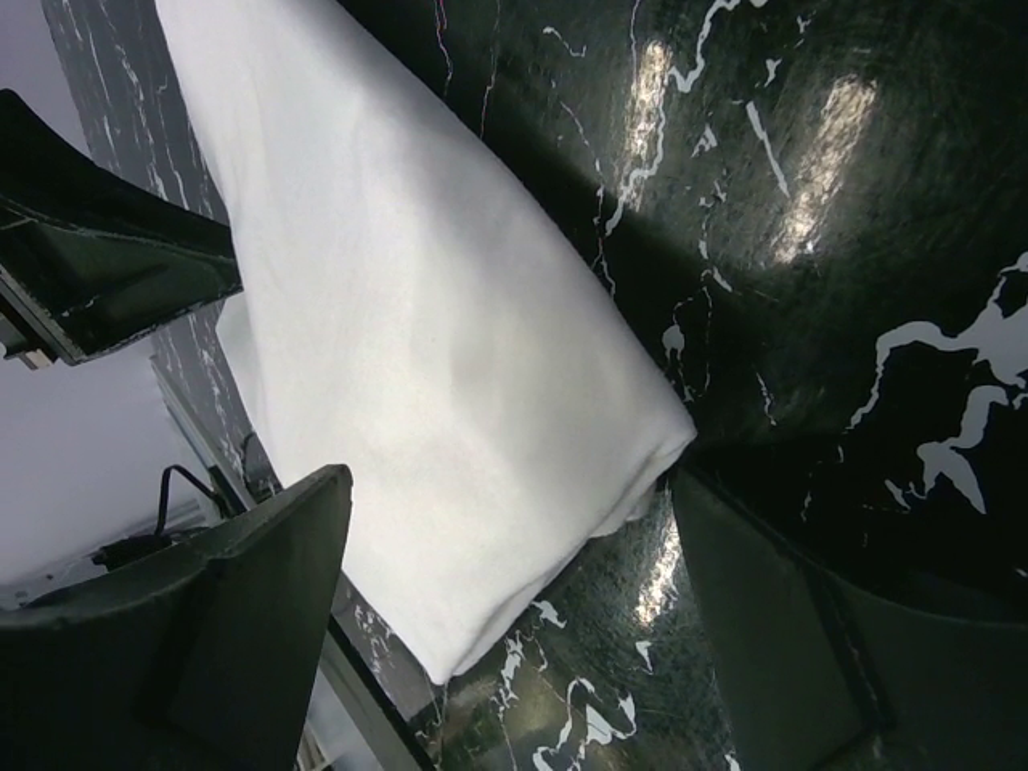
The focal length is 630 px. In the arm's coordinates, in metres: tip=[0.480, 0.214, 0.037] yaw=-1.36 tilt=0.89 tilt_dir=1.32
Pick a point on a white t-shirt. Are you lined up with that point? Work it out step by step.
White t-shirt: at (418, 338)
Going straight down, the gripper lands at: (527, 466)
Error right in the image ≈ -0.043 m
Error up in the image ≈ 0.019 m
Image right, in the arm's axes = (cos(yaw), sin(yaw)) = (cos(-1.36), sin(-1.36)) = (0.209, -0.978)
Image up, in the arm's axes = (-sin(yaw), cos(yaw)) = (0.978, 0.209)
Move = error right · image right + error up · image up = -0.043 · (0.209, -0.978) + 0.019 · (0.978, 0.209) = (0.010, 0.046) m
Target = tip + move = (0.480, 0.214) + (0.010, 0.046) = (0.490, 0.260) m
Distance to move = √(0.010² + 0.046²) = 0.047 m
Lined up (within 0.02 m)? 0.047 ≥ 0.02, so no
